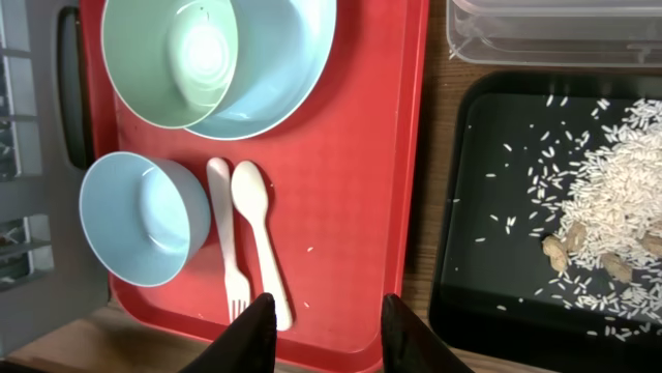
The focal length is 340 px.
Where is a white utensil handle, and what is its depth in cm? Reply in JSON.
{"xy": [272, 284], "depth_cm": 30.5}
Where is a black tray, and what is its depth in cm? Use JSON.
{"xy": [492, 273], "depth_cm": 25.3}
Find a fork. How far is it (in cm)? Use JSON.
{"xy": [238, 286], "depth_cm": 31.7}
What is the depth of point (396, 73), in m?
0.245
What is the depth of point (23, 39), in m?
0.270
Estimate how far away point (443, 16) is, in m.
0.230
